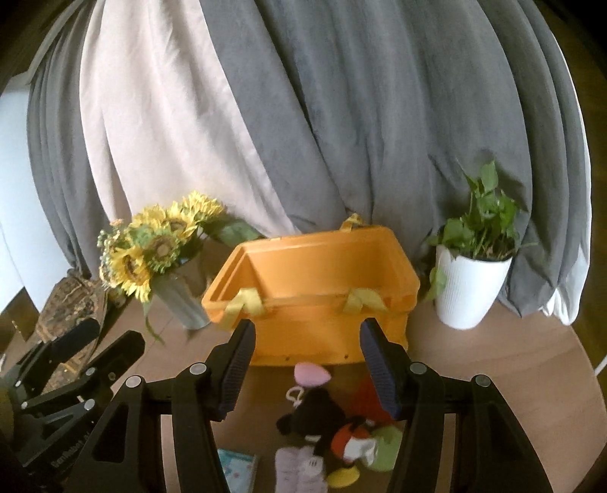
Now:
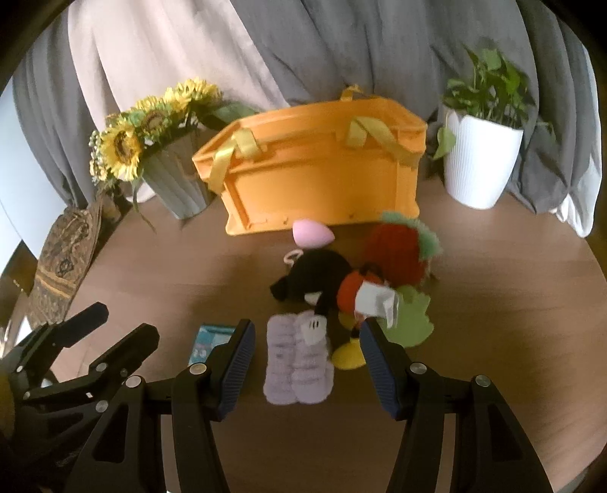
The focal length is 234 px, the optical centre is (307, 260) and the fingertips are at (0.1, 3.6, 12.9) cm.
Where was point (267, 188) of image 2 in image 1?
[271, 333]
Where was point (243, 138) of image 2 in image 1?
[251, 298]
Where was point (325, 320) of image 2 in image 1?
[321, 459]
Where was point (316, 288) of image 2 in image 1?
[315, 433]
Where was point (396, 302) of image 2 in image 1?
[376, 449]
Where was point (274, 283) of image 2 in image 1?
[279, 419]
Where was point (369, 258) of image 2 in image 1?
[358, 408]
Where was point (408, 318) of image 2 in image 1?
[386, 456]
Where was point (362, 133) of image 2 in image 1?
[358, 304]
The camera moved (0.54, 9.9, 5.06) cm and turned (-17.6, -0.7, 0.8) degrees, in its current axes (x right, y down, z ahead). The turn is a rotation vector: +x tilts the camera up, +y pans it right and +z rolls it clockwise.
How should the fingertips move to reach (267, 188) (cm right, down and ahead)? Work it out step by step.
Same point in image 1: (271, 333)
Lens distortion: too large to triangulate
Depth ≈ 29.4 cm
Right of the camera ≈ -5.2 cm
Down from the camera ≈ -9.5 cm
Offset = (right, down, depth) − fingertips = (-5.2, -9.5, 29.4) − (0.1, 3.6, 12.9) = (-5.3, -13.1, 16.5) cm
If I closed now, would that point be between the fingertips? no
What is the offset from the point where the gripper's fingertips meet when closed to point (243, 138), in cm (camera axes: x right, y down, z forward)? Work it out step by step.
Same point in image 1: (251, 298)
Lens distortion: too large to triangulate
Depth ≈ 23.0 cm
Right of the camera ≈ -7.1 cm
Down from the camera ≈ -13.8 cm
Offset = (right, down, depth) − fingertips = (-7.1, -13.8, 23.0) − (0.1, 3.6, 12.9) = (-7.2, -17.4, 10.1) cm
If I closed now, would that point be between the fingertips? no
